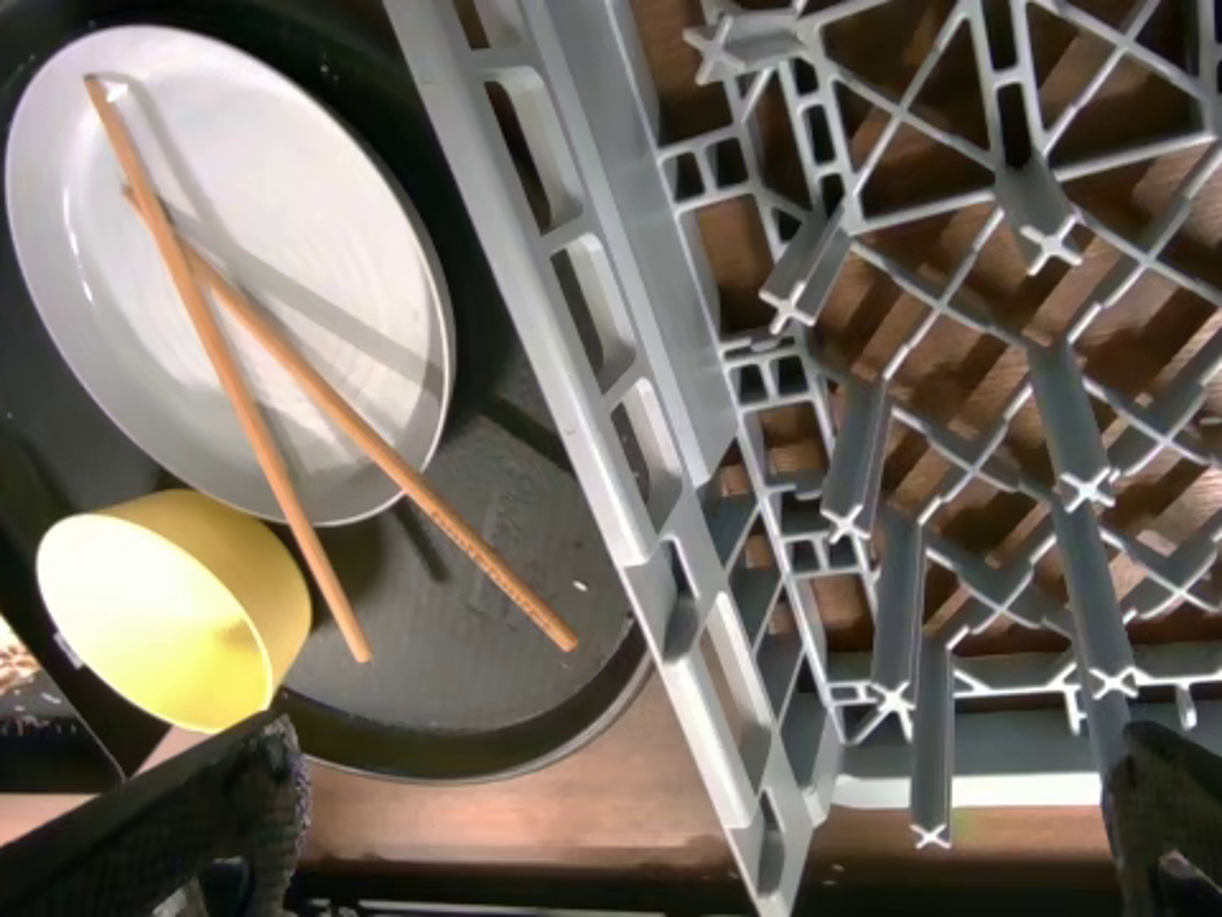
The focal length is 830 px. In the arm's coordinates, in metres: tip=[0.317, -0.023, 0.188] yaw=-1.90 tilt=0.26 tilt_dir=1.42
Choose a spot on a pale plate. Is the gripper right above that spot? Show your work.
Pale plate: pixel (283, 199)
Where the gripper would land: (851, 297)
Error right in the picture ~ -0.205 m
Error up in the picture ~ 0.021 m
Picture right, in the arm's axes = (cos(yaw), sin(yaw)) = (cos(-1.90), sin(-1.90)) = (-0.323, -0.946)
Picture up, in the arm's axes = (-sin(yaw), cos(yaw)) = (0.946, -0.323)
Move = error right * picture right + error up * picture up = -0.205 * (-0.323, -0.946) + 0.021 * (0.946, -0.323) = (0.086, 0.187) m
Goal = tip + move = (0.317, -0.023) + (0.086, 0.187) = (0.403, 0.164) m
Distance to move = sqrt(0.086**2 + 0.187**2) = 0.206 m
Lined up (within 0.02 m)? 0.206 >= 0.02, so no
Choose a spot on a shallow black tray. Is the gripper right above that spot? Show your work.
Shallow black tray: pixel (472, 701)
Where the gripper would land: (851, 297)
Error right in the picture ~ -0.165 m
Error up in the picture ~ -0.216 m
Picture right, in the arm's axes = (cos(yaw), sin(yaw)) = (cos(-1.90), sin(-1.90)) = (-0.323, -0.946)
Picture up, in the arm's axes = (-sin(yaw), cos(yaw)) = (0.946, -0.323)
Move = error right * picture right + error up * picture up = -0.165 * (-0.323, -0.946) + (-0.216) * (0.946, -0.323) = (-0.151, 0.226) m
Goal = tip + move = (0.317, -0.023) + (-0.151, 0.226) = (0.166, 0.203) m
Distance to move = sqrt((-0.151)**2 + 0.226**2) = 0.272 m
Lined up (within 0.02 m)? 0.272 >= 0.02, so no
